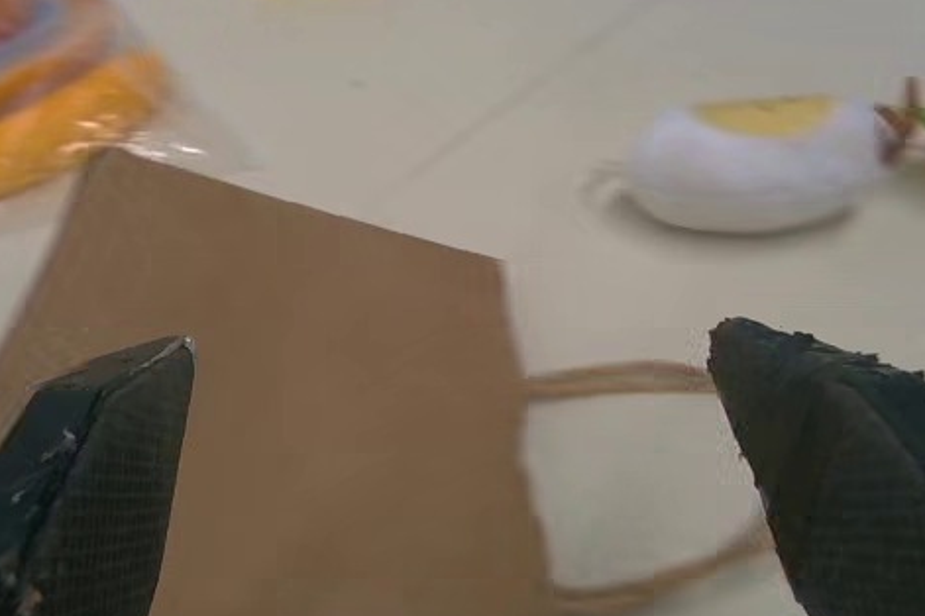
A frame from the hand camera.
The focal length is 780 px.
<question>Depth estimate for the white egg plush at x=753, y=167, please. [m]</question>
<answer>0.278 metres.</answer>
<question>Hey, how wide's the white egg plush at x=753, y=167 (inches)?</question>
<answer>2.0 inches.</answer>
